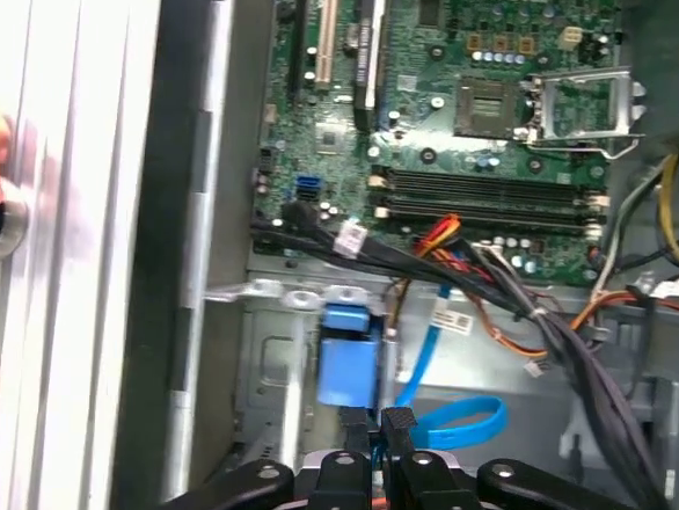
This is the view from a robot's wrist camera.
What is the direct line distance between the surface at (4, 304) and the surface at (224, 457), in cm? Roughly 21.5 cm
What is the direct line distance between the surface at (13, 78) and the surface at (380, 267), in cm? Roughly 33.2 cm
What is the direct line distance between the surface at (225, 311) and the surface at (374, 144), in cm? Roughly 15.3 cm
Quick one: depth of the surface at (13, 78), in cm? Roughly 36.0 cm
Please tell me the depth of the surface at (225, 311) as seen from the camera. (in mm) Roughly 291 mm
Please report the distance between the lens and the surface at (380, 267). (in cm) Roughly 25.7 cm
